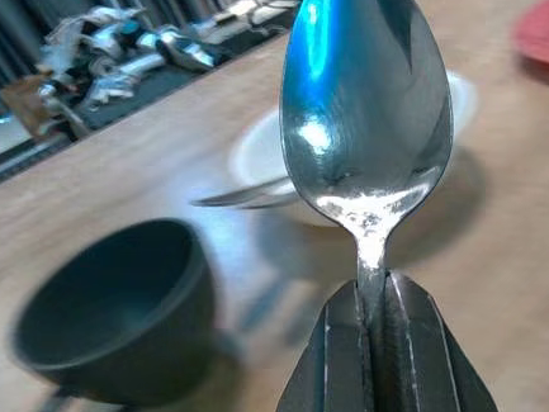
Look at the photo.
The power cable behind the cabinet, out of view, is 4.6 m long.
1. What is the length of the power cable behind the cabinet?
The power cable behind the cabinet is 4.6 m long.
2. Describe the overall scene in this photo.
A dark gripper holds a shiny spoon upright above a light brown tabletop. A dark cup-like vessel sits at the left, and a white dish with a utensil by it is behind the spoon. A jumble of blurry items lies on a dark surface in the background, and part of something reddish shows at the right edge.
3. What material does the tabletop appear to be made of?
The tabletop appears to be made of wood or a wood-look material.
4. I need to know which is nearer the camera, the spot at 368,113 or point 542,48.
It looks like the spot at 368,113 is nearer.
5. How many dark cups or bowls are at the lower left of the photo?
There is one dark cup or bowl at the lower left.
